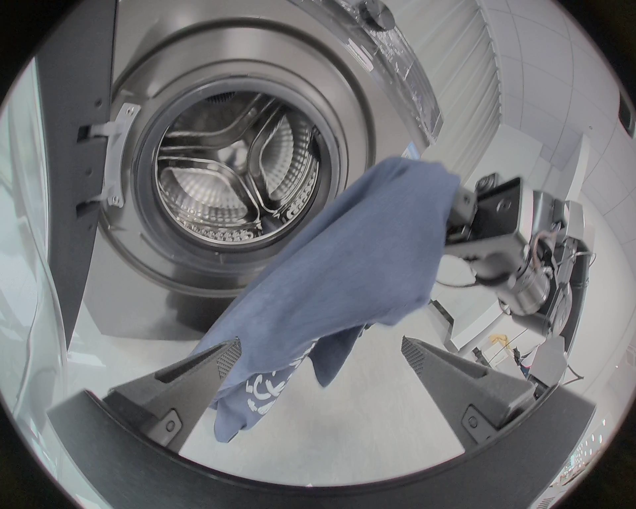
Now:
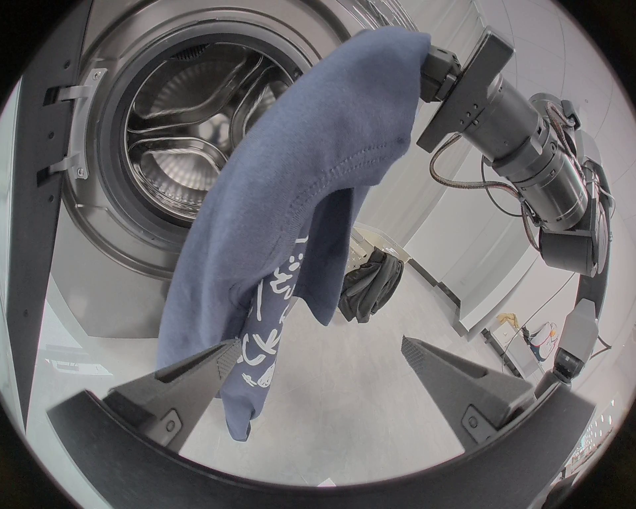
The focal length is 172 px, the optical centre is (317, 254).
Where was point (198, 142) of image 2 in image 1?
[217, 165]
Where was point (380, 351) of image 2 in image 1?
[370, 364]
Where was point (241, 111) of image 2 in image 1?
[259, 140]
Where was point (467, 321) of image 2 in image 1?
[458, 340]
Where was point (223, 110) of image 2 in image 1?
[242, 137]
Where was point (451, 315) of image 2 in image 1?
[444, 333]
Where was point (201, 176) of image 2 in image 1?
[217, 193]
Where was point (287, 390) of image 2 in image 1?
[283, 394]
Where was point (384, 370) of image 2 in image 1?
[373, 382]
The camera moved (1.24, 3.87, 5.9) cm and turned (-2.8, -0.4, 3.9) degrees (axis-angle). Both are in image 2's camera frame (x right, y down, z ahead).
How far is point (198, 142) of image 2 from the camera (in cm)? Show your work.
Same point in image 1: (217, 165)
Lens distortion: too large to triangulate
Estimated depth ≈ 34.2 cm
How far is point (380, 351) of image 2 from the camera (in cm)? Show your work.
Same point in image 1: (370, 364)
Lens distortion: too large to triangulate
Estimated depth ≈ 71.4 cm
